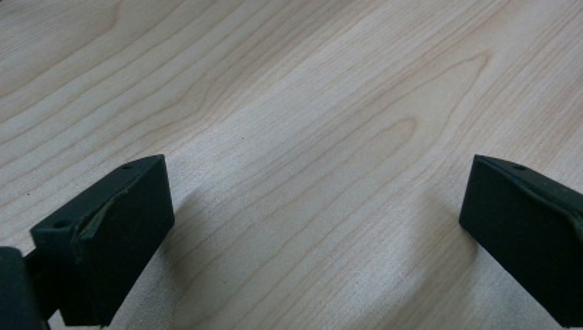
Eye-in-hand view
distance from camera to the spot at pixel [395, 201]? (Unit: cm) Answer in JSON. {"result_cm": 6.8}
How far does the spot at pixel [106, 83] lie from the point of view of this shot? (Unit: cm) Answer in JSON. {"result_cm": 8.2}
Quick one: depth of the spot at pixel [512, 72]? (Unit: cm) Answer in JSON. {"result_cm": 8.3}
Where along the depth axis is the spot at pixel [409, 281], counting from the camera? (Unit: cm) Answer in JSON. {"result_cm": 6.1}
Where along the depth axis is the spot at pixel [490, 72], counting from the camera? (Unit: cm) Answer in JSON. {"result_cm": 8.3}
